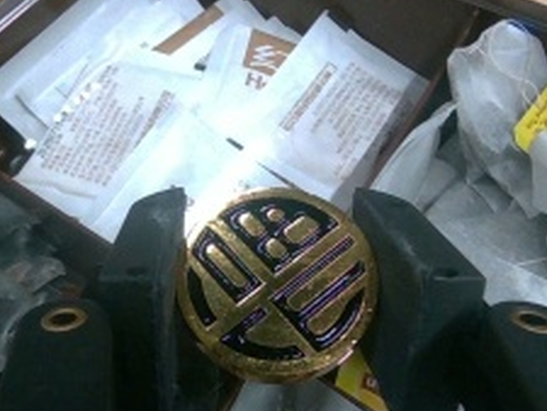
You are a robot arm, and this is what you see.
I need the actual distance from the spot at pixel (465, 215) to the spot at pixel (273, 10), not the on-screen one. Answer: 4.4 in
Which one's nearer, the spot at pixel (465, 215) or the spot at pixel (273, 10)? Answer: the spot at pixel (465, 215)
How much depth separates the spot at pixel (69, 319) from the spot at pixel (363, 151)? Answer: 4.2 in
